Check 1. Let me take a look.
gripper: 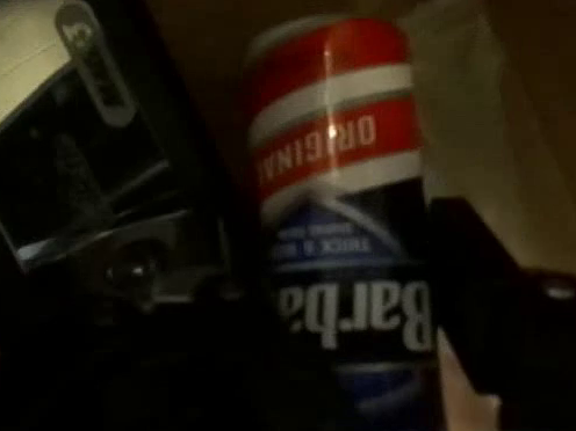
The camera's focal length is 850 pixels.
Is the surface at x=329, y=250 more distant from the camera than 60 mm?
Yes
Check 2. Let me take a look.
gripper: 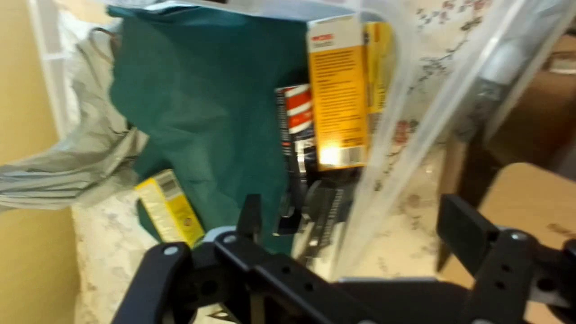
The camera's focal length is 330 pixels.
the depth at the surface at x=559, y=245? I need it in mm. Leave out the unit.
218
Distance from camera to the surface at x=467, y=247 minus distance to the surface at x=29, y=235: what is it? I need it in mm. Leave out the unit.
-901
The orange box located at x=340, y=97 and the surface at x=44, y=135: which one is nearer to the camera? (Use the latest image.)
orange box located at x=340, y=97
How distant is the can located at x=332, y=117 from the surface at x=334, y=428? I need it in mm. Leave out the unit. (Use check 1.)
71
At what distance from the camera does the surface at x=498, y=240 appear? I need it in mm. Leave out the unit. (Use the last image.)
113
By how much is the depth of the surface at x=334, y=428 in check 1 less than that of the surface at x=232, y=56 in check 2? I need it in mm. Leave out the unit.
196
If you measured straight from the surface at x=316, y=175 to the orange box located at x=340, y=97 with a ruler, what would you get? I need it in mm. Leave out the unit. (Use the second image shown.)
78
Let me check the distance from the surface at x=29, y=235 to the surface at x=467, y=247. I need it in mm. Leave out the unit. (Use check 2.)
1282
